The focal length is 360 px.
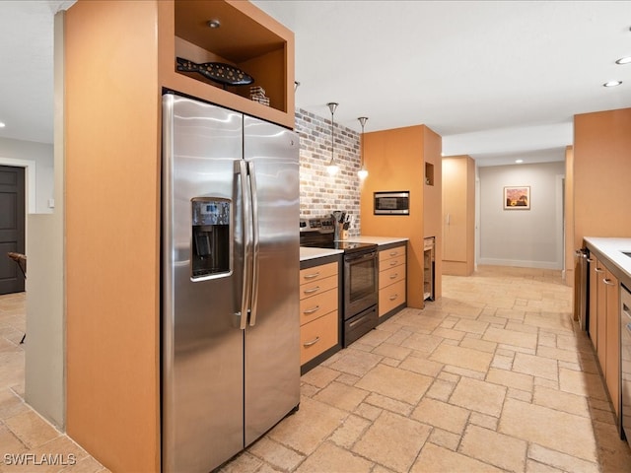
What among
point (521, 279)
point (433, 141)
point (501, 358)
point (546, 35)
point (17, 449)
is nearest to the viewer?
point (17, 449)

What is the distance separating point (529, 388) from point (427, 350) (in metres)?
0.88

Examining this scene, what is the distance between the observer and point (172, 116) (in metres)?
1.47

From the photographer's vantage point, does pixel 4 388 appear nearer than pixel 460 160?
Yes

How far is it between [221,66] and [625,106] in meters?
4.33

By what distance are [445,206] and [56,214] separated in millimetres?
6636

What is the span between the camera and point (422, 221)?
466 centimetres

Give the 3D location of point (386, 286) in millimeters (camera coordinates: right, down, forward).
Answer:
(827, 576, 4203)

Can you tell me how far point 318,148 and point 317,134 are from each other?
16 centimetres

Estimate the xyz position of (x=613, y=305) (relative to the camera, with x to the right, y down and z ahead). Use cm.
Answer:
(177, 41, 216)

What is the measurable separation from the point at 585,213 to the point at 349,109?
2.91 m

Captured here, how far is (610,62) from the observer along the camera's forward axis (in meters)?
2.82

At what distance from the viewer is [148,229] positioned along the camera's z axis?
1.51 meters

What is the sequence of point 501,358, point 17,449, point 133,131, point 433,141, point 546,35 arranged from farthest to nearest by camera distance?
point 433,141, point 501,358, point 546,35, point 17,449, point 133,131

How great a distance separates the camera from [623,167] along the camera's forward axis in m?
3.96

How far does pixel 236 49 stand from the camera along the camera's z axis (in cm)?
226

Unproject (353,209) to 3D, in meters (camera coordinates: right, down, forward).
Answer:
(0.52, -0.37, 4.96)

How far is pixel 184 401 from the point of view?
1.55 metres

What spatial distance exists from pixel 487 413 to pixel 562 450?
0.42m

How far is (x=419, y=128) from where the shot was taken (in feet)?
15.3

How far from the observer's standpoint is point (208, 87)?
66.1 inches

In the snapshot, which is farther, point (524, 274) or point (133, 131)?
point (524, 274)

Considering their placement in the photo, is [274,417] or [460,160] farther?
[460,160]
